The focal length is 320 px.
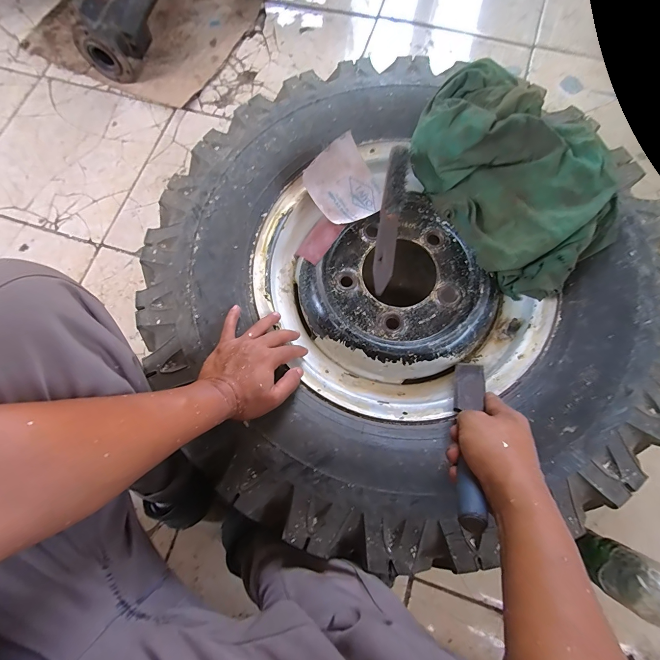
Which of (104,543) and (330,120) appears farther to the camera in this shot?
(330,120)

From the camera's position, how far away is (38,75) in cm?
86.0

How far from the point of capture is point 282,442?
39.3cm

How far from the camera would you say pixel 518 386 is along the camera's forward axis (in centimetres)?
42.5

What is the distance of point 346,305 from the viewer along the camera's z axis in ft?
1.626

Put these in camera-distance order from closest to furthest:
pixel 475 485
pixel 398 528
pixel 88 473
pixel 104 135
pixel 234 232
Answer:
pixel 88 473
pixel 475 485
pixel 398 528
pixel 234 232
pixel 104 135

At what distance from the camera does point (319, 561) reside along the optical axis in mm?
385

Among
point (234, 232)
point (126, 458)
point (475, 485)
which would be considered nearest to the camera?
point (126, 458)

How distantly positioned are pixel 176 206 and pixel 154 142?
1.392 feet

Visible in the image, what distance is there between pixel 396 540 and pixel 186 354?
1.135 feet

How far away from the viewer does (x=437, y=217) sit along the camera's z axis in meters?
0.521

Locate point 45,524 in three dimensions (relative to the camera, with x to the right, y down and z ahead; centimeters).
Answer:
(-17.7, 12.1, 20.1)

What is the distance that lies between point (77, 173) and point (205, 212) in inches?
21.52

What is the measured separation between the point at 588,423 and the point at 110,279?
2.830 ft

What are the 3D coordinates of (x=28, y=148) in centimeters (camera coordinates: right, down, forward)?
(-72.4, -43.4, 77.3)

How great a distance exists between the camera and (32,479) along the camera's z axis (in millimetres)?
192

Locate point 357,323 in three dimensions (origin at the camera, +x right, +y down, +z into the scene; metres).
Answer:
(0.041, -0.010, 0.488)

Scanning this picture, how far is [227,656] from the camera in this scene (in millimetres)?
234

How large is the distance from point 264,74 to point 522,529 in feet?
3.401

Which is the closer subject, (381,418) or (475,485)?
(475,485)

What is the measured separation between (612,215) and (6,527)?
2.174ft

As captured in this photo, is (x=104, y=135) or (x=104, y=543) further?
(x=104, y=135)

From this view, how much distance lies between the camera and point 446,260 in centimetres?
50.5
